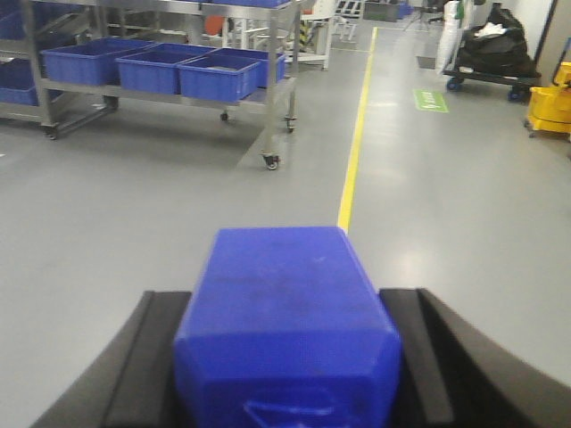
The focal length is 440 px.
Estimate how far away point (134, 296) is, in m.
1.60
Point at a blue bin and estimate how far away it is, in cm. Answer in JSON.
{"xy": [288, 341], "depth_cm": 7.8}
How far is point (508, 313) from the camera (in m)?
1.63
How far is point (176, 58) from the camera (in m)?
2.92
